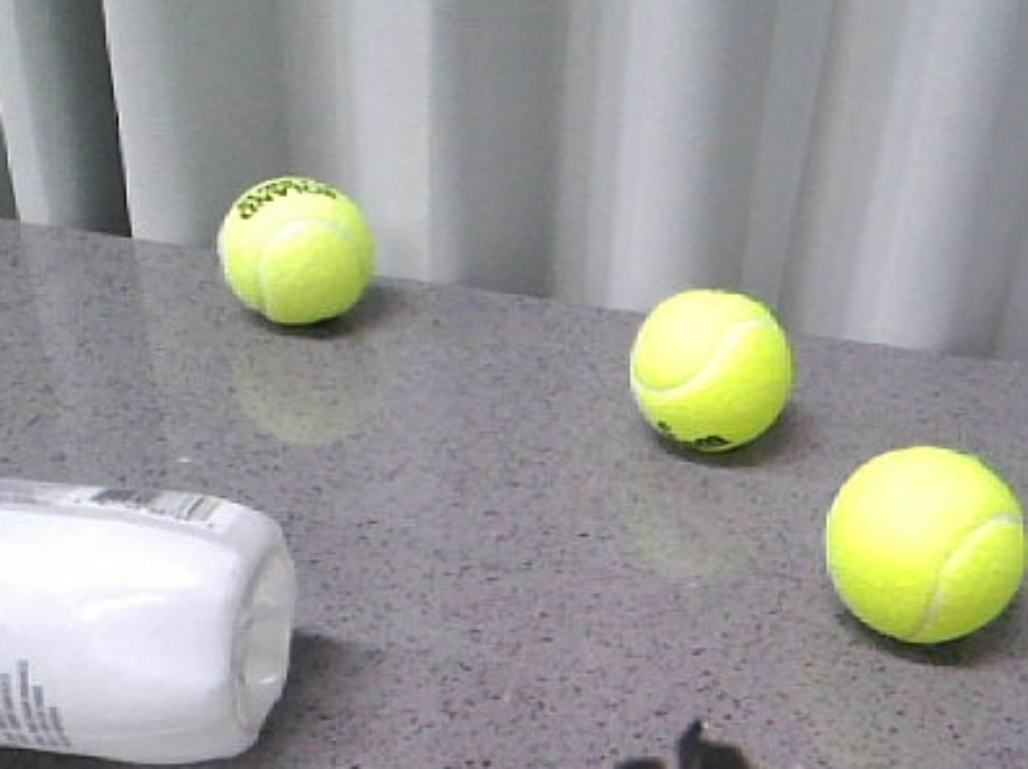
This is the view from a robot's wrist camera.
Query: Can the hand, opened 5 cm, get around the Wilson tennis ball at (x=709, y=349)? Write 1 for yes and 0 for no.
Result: 0
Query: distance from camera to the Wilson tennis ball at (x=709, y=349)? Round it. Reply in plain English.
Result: That's 50 cm.
